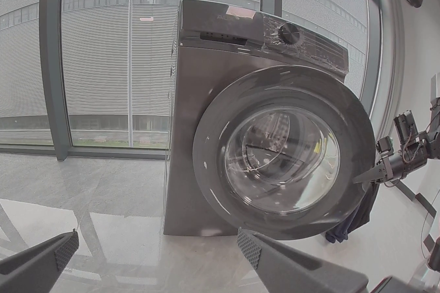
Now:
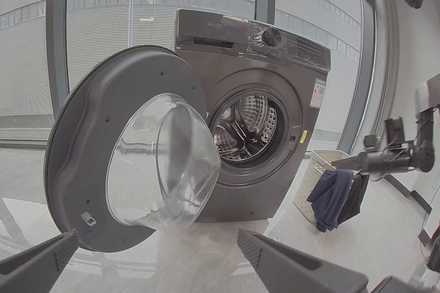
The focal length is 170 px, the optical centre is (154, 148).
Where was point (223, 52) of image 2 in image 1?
[234, 49]
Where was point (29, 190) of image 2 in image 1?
[26, 197]
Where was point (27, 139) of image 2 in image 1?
[23, 144]
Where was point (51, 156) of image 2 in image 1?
moved
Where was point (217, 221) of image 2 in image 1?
[222, 235]
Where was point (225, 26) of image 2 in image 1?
[237, 19]
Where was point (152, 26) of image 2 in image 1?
[152, 26]
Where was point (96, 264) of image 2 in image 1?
[92, 284]
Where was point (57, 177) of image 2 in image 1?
moved
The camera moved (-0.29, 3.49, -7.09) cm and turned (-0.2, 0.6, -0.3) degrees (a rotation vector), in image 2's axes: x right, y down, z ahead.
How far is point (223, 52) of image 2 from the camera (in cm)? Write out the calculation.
Same point in image 1: (234, 49)
Lens distortion: too large to triangulate
Estimated depth ≈ 43.5 cm
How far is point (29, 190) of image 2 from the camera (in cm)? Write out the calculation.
Same point in image 1: (26, 197)
Lens distortion: too large to triangulate
Estimated depth ≈ 89.2 cm
